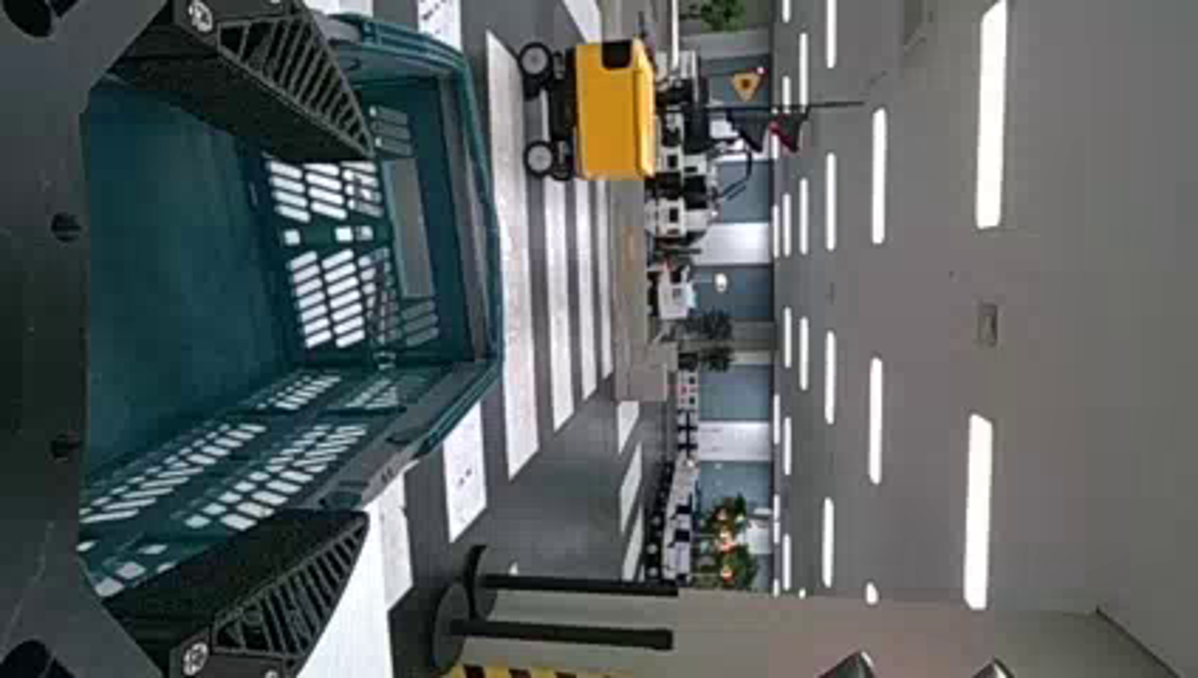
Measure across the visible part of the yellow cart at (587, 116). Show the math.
Actual span ≈ 69.0 cm
Endpoints: (586, 47), (589, 177)
Span in the image = √((589 − 586)² + (177 − 47)²) = 130 px
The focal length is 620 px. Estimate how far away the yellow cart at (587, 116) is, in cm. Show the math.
Depth = focal length × actual span ÷ span in the image = 620 × 69.0 ÷ 130 = 329.1 cm
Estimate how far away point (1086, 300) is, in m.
2.704
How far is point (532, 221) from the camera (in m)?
3.655
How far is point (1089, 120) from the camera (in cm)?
268.2
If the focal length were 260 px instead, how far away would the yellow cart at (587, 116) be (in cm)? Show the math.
Depth = focal length × actual span ÷ span in the image = 260 × 69.0 ÷ 130 = 138.0 cm
